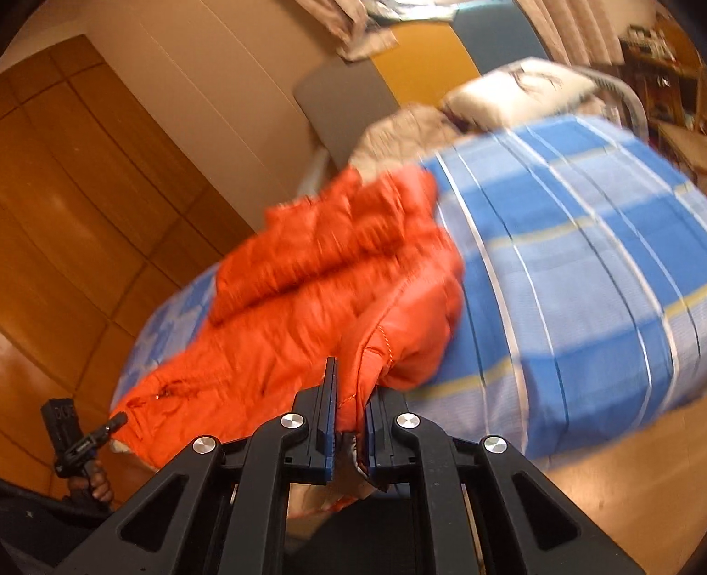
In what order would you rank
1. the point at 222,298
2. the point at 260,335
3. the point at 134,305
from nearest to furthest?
1. the point at 260,335
2. the point at 222,298
3. the point at 134,305

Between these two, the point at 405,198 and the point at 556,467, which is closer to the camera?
the point at 556,467

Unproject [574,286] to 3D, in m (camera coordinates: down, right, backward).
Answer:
(-0.004, 0.210, -0.213)

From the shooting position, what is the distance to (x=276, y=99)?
1261 mm

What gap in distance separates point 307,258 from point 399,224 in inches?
5.36

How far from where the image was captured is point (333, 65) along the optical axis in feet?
3.048

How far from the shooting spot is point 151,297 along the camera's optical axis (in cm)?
120.0

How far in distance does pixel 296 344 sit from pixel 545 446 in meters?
0.277

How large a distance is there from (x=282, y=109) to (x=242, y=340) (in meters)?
1.406

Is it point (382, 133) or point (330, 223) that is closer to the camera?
point (330, 223)

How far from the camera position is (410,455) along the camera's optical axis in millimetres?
69

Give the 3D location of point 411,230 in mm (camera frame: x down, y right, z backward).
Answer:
(-72, 73, -352)

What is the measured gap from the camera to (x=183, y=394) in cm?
34.6

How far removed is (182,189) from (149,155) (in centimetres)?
33.2

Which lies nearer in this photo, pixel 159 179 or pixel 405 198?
pixel 405 198

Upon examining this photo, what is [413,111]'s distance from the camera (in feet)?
2.924

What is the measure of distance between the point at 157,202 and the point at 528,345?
177.9 cm

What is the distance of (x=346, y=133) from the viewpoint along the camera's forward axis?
1073mm

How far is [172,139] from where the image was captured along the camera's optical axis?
141.2 cm

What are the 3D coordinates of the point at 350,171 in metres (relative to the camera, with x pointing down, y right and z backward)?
(-0.233, -0.005, -0.546)

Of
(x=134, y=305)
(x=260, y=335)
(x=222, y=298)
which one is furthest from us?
(x=134, y=305)

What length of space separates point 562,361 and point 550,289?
0.258 feet

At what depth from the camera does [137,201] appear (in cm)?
121.0
